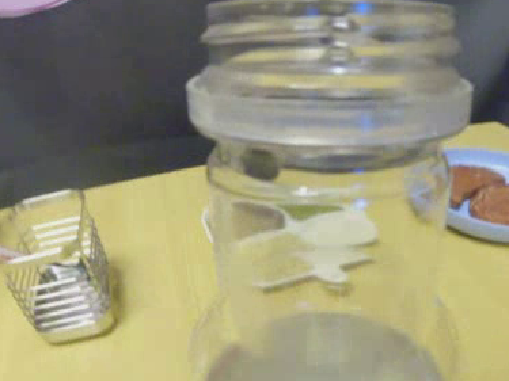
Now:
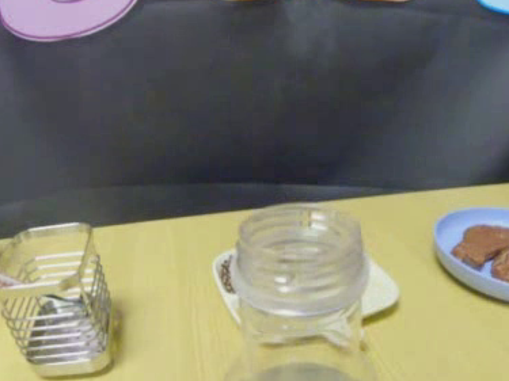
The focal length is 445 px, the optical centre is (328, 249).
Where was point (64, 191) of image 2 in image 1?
[47, 158]
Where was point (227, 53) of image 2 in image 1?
[198, 11]
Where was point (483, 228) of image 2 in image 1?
[460, 168]
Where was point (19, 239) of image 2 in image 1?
[14, 211]
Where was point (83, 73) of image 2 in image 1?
[56, 43]
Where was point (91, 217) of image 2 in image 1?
[78, 181]
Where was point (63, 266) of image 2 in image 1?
[60, 233]
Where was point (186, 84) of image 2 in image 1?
[160, 44]
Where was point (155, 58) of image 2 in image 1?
[127, 22]
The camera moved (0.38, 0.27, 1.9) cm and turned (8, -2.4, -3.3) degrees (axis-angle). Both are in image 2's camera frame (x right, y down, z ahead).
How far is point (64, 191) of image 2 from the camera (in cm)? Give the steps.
Match in image 1: (47, 158)
Lens distortion: too large to triangulate
Depth ≈ 63.6 cm
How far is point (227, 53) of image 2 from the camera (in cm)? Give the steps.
Match in image 1: (198, 11)
Lens distortion: too large to triangulate
Depth ≈ 61.5 cm
